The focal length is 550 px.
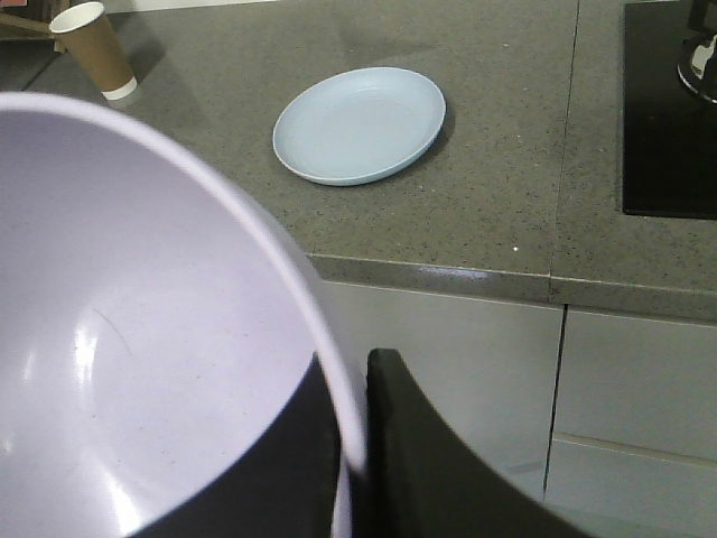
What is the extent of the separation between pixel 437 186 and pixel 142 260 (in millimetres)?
509

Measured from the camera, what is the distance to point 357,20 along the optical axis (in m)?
0.934

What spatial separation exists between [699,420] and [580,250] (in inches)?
12.11

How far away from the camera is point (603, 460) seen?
83.0 centimetres

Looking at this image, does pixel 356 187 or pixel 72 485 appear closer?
pixel 72 485

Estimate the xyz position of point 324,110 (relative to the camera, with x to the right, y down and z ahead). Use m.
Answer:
(-0.047, -0.195, 0.764)

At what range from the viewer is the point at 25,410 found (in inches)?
6.26

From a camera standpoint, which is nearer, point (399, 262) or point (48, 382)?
point (48, 382)

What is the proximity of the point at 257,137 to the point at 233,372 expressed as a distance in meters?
0.662

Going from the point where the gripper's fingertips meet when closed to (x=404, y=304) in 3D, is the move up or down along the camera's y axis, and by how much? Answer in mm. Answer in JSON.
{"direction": "down", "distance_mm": 32}

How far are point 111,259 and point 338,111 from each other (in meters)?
0.634

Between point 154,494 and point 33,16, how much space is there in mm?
1148

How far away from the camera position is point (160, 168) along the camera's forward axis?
13.5 cm

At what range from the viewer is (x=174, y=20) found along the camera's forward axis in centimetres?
109.4

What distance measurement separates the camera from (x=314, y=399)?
0.304 ft

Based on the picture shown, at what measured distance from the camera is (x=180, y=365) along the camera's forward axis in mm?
161

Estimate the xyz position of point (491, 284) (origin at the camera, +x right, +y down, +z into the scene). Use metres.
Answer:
(0.134, 0.033, 0.562)

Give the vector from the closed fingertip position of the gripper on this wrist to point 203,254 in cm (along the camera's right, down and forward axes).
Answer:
(-4.2, -2.9, 2.9)

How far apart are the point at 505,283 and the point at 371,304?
0.576 ft

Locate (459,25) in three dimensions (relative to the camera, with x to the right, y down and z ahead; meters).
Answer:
(0.155, -0.347, 0.853)

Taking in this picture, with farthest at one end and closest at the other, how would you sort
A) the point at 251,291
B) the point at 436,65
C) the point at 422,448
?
1. the point at 436,65
2. the point at 251,291
3. the point at 422,448

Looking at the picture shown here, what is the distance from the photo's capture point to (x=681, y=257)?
1.672ft

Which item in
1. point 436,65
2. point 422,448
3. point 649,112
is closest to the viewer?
point 422,448

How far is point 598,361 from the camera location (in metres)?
0.629

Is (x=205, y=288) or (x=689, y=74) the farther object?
(x=689, y=74)

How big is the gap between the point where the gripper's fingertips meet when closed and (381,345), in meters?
0.631

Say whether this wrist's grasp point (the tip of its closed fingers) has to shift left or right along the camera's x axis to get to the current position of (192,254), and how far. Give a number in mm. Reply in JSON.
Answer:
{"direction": "left", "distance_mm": 46}
